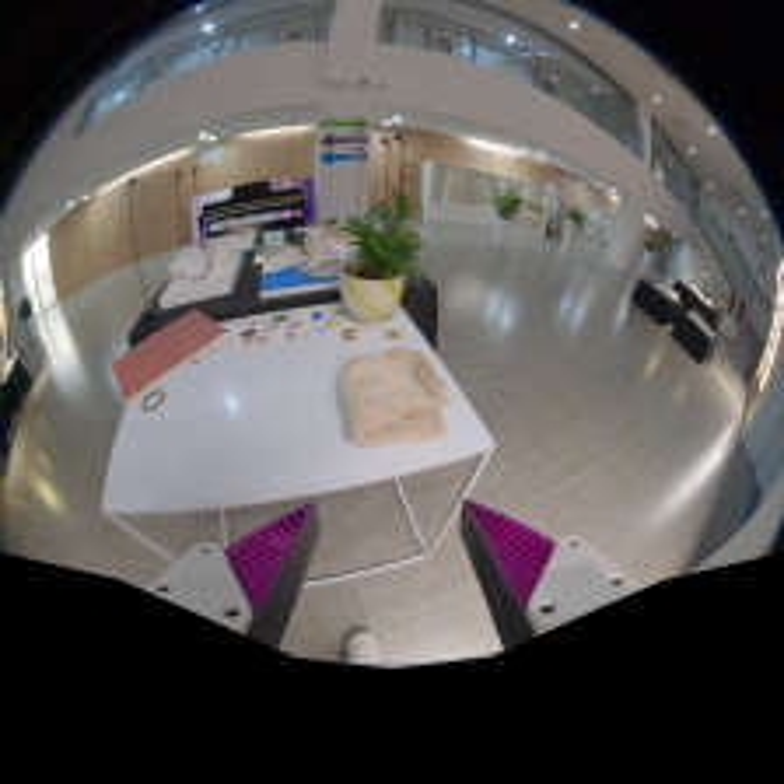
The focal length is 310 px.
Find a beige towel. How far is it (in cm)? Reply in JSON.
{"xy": [397, 397], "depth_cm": 57.9}
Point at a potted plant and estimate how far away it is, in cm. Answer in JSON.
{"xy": [386, 250], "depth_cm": 70.3}
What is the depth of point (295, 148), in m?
3.796
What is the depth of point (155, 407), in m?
0.553
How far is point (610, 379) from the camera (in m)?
2.148
